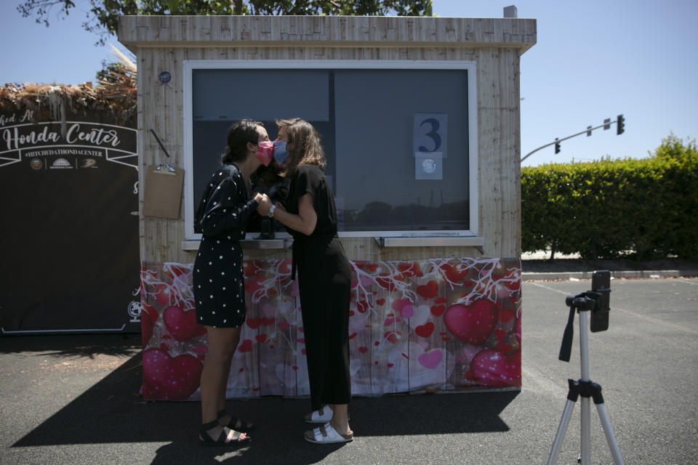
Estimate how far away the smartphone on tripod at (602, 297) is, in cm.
221.3
